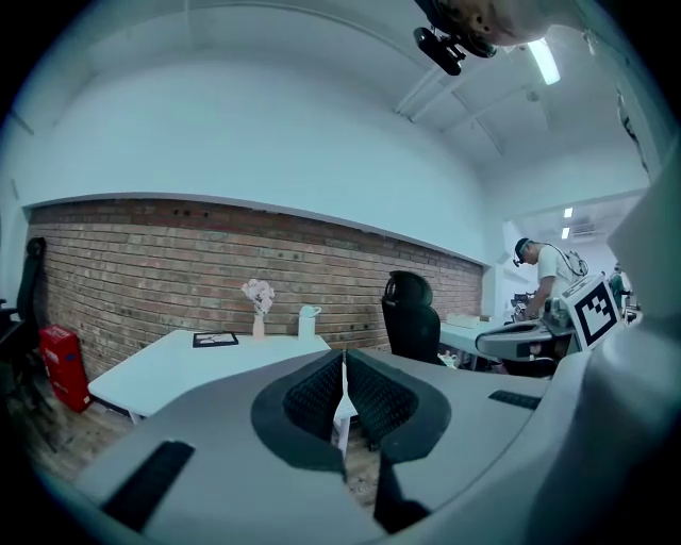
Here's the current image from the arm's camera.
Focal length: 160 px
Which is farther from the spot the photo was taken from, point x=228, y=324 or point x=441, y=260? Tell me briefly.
Point x=441, y=260 is the farther one.
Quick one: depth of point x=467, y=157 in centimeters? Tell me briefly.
Around 175.2 cm.
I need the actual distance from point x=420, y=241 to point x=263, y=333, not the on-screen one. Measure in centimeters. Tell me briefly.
Straight line: 117.8 cm.
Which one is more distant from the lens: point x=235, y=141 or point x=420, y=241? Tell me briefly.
It would be point x=420, y=241.
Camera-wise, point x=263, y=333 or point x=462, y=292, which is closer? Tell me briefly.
Point x=263, y=333 is the nearer one.
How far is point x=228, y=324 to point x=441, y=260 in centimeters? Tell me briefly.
Around 173.5 cm, point to point.
